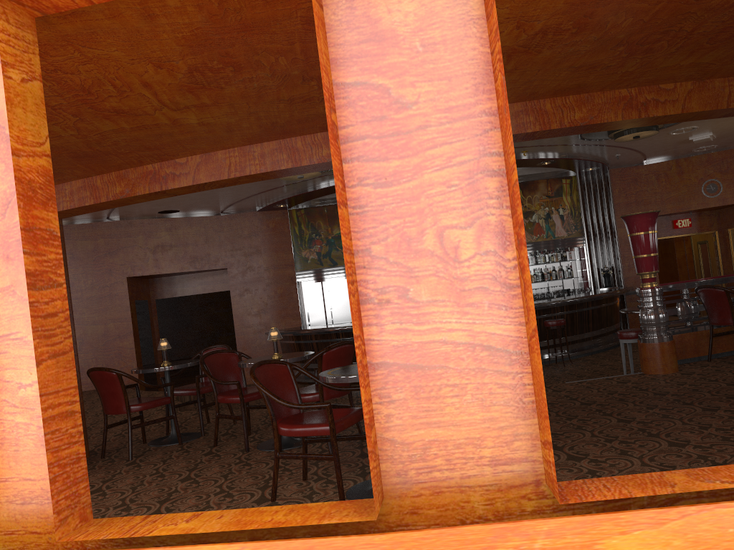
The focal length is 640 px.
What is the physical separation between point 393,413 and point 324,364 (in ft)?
10.3

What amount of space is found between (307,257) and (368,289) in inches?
471

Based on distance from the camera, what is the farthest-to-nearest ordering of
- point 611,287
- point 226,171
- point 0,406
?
point 611,287
point 226,171
point 0,406

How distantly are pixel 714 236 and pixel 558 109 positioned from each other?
12.0m

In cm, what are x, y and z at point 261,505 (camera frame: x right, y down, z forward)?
(-61, 130, 370)

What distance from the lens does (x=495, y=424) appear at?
1.63 meters

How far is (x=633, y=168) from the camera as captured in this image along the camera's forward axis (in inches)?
532

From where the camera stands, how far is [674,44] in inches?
131

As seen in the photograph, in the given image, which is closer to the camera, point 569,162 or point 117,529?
point 117,529

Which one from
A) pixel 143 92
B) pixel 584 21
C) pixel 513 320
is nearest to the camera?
pixel 513 320

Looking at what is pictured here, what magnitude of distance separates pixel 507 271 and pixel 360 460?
313cm

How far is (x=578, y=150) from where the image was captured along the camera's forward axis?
11142mm

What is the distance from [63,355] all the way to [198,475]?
122 inches

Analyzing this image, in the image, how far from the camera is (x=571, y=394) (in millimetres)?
5839

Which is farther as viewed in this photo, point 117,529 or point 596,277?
point 596,277

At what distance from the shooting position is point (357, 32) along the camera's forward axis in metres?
1.68

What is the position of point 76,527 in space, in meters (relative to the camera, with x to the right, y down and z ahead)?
(-0.79, 0.66, 1.72)

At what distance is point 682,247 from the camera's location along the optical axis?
16.1m

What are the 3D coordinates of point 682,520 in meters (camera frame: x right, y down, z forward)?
(0.69, 0.52, 1.39)

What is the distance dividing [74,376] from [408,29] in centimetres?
132

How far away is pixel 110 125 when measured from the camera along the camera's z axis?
3.51m

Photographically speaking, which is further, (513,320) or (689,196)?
(689,196)

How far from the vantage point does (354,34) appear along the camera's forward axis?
1.68 m
